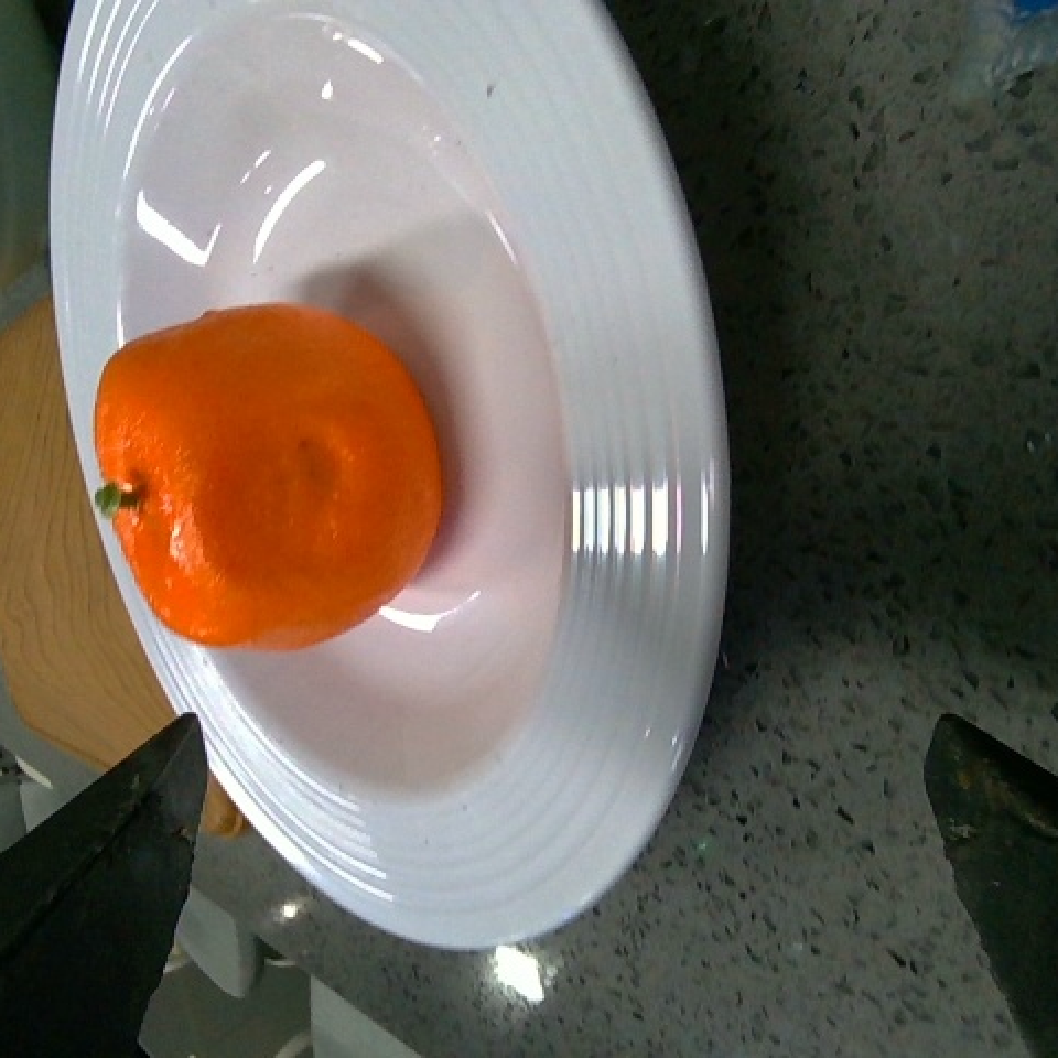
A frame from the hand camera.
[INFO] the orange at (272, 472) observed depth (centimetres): 16
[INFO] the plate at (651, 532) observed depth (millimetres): 116
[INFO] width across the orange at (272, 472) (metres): 0.07
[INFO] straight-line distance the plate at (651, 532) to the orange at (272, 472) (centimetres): 7
